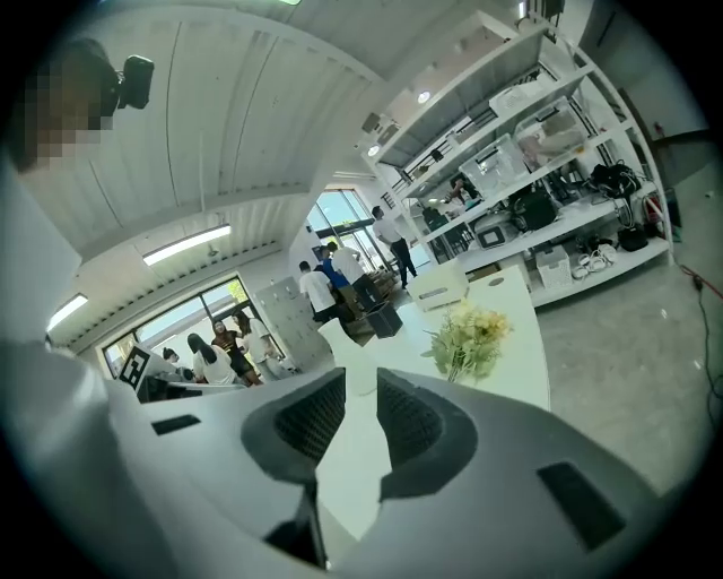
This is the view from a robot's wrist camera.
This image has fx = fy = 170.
| depth of the vase at 345,345 (m) | 0.4 |
| the flowers at 472,336 vs point 310,240 farther | point 310,240 |
| point 306,139 vs point 381,275 nearer | point 306,139 |
| lens-to-point 235,259 distance (m) | 3.0 |
| camera depth of point 447,219 (m) | 1.2 |
| point 254,311 z distance from camera (m) | 3.2 |
